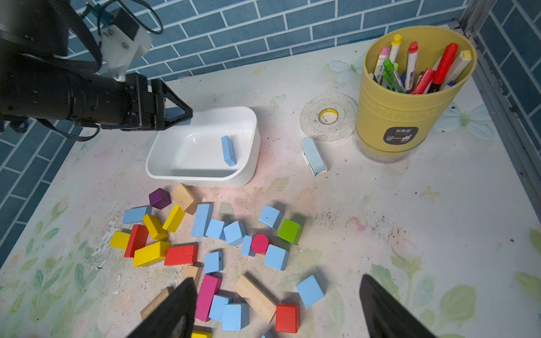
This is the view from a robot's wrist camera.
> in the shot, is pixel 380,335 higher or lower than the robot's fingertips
lower
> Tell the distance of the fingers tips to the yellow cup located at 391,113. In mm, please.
247
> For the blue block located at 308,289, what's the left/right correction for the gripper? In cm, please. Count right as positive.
4.9
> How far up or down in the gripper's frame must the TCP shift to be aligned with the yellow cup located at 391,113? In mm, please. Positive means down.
-45
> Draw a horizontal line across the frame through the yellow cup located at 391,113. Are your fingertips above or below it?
below
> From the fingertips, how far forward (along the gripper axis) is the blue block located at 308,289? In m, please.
0.113
